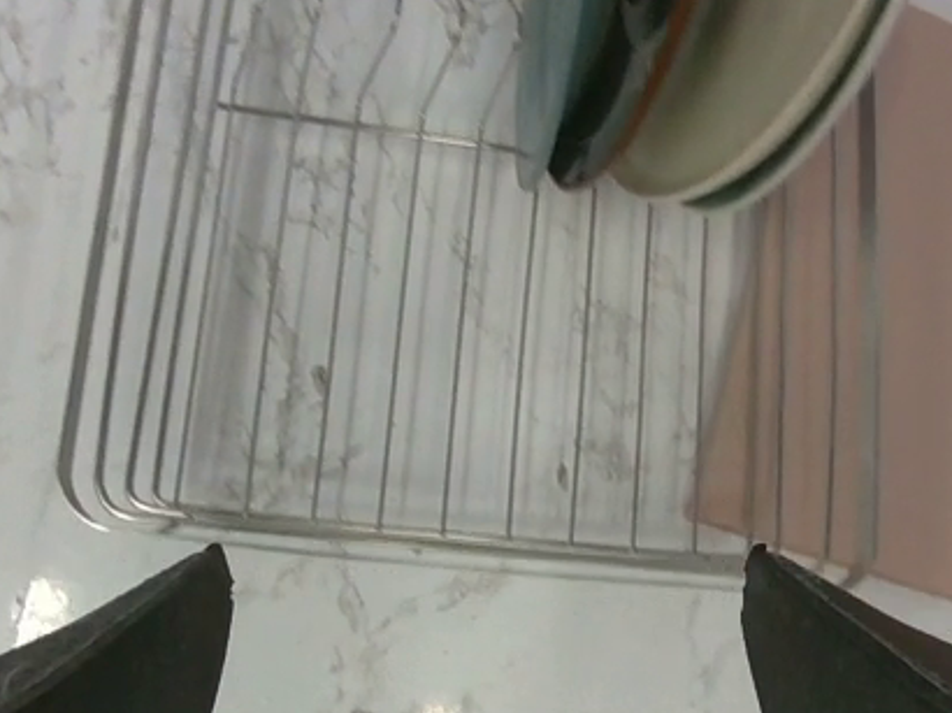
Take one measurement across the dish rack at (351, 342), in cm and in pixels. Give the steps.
Physical size ~ 33.5 cm
Edge pixels: (104, 181), (763, 265)
Apparent size = sqrt((763 - 104)**2 + (265 - 181)**2) = 664 px
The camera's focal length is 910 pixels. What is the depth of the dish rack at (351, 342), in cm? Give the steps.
Depth = focal length * physical size / apparent size = 910 * 33.5 / 664 = 45.9 cm
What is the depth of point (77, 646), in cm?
10.2
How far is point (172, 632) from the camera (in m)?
0.123
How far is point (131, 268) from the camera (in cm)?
43.8
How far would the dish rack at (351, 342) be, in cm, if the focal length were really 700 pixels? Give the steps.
Depth = focal length * physical size / apparent size = 700 * 33.5 / 664 = 35.3 cm
